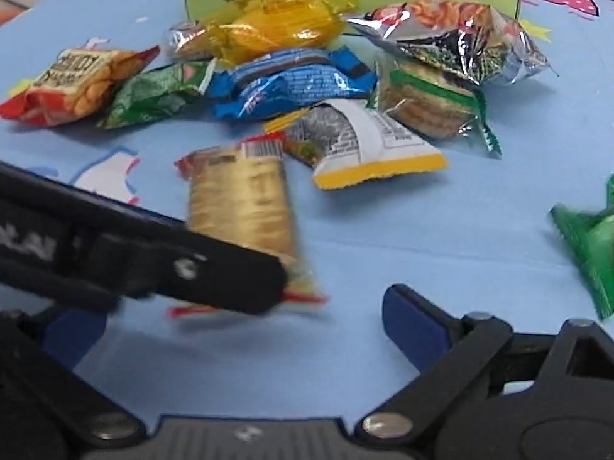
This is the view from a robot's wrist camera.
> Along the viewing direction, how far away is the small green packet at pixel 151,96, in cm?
28.0cm.
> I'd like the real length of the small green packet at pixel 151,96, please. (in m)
0.064m.
